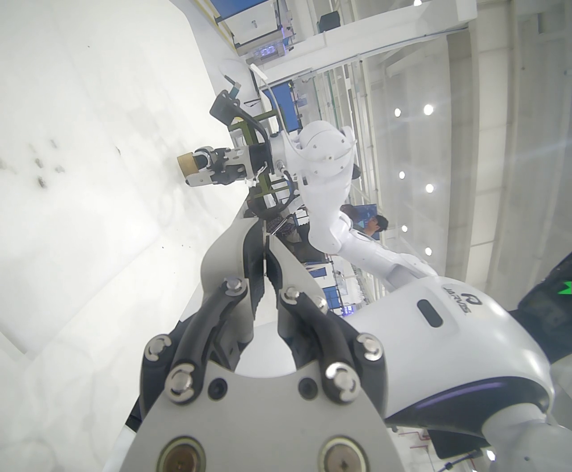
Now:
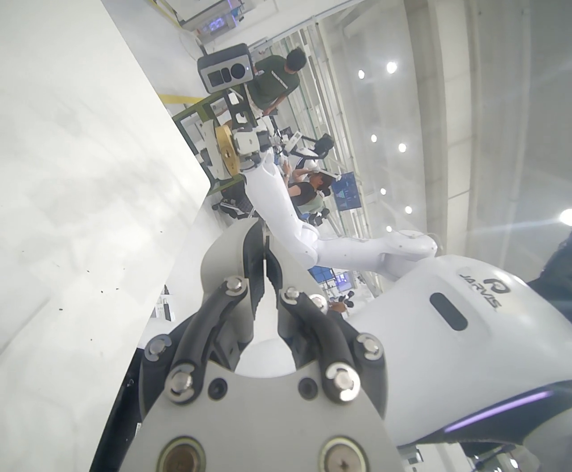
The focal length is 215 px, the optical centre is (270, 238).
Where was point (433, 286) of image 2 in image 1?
[421, 294]
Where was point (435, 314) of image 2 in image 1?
[420, 315]
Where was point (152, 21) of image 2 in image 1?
[213, 41]
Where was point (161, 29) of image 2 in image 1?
[220, 49]
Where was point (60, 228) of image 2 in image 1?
[162, 196]
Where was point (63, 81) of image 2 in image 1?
[169, 96]
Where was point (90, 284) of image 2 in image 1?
[173, 237]
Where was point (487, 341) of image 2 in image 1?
[456, 337]
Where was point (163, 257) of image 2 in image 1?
[212, 235]
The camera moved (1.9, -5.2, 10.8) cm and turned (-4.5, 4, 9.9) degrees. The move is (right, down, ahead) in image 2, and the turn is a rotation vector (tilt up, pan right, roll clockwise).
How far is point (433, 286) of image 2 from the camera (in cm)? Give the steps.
Same point in image 1: (421, 294)
Lens distortion: too large to triangulate
Estimated depth ≈ 34.9 cm
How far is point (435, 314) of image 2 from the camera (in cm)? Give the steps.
Same point in image 1: (420, 315)
Lens distortion: too large to triangulate
Estimated depth ≈ 32.0 cm
